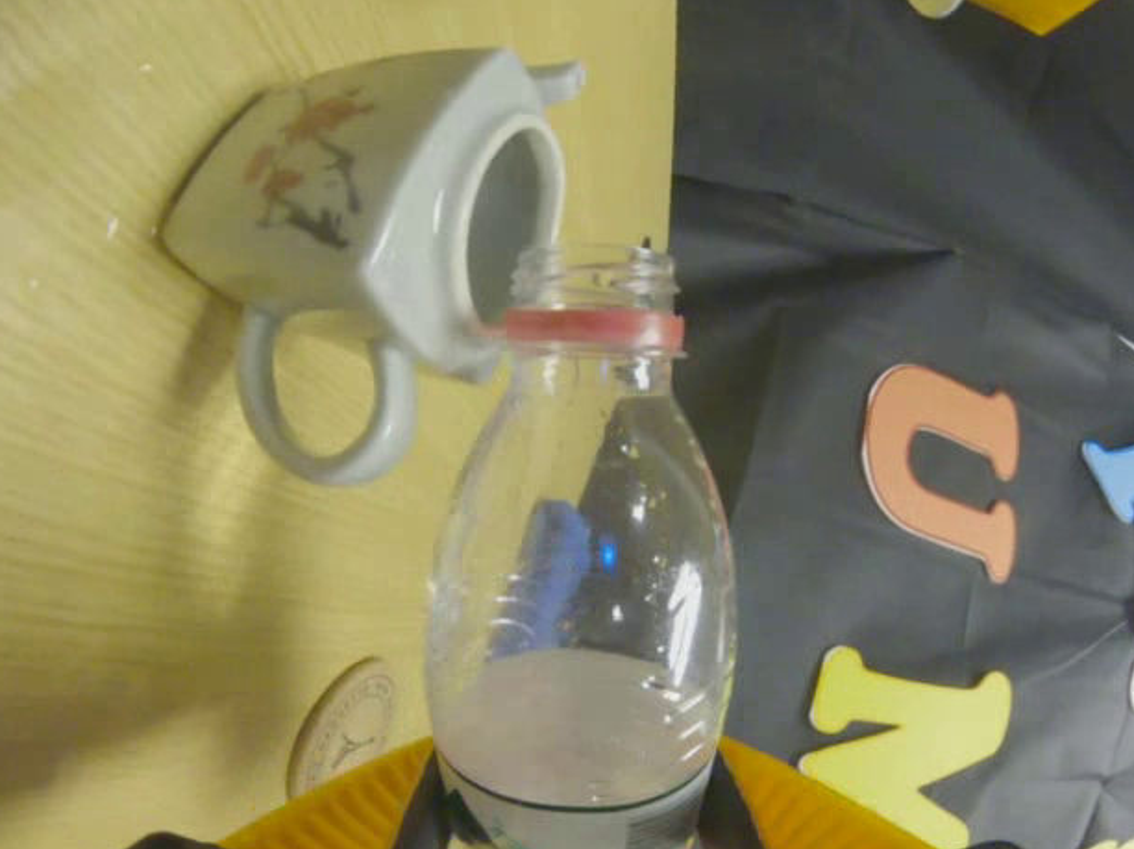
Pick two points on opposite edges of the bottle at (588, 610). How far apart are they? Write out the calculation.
Actual size: about 5.4 cm
Edge pixels: (430, 610), (733, 610)
Size in pixels = 733 - 430 = 303 px
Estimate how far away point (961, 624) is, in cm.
66.1
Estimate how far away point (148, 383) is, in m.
0.12
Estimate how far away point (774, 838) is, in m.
0.09
